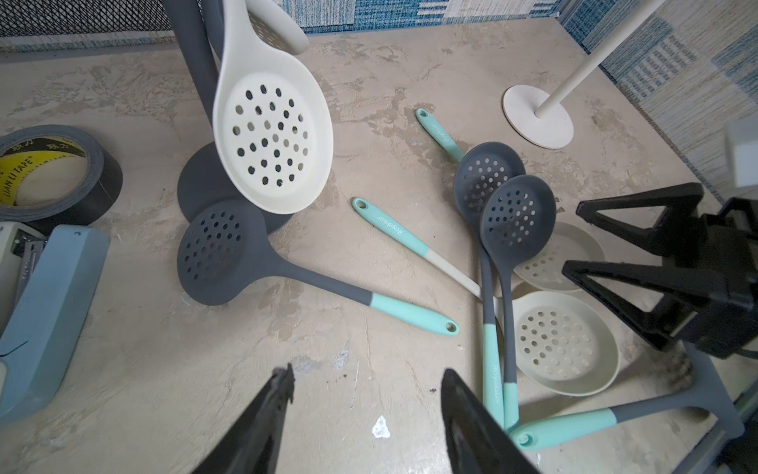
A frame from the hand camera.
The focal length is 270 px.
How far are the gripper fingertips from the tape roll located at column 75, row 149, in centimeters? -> 39.0 centimeters
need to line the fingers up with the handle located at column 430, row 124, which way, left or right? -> right
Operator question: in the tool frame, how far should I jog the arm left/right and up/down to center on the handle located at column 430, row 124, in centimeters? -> right: 9.8 centimeters and up: 4.0 centimeters
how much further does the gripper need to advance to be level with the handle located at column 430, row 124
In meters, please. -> 0.371 meters
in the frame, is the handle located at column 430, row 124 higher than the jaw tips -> yes
